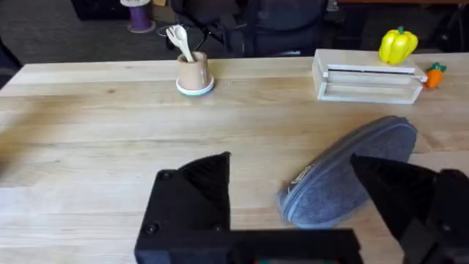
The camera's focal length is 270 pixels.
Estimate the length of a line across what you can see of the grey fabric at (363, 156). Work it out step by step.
Actual size ≈ 20.6 cm
Edge pixels: (294, 224), (404, 118)
Size in the image = √((404 − 294)² + (224 − 118)²) = 153 px
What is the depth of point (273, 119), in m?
0.469
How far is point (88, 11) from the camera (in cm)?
252.7
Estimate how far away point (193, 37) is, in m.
1.888
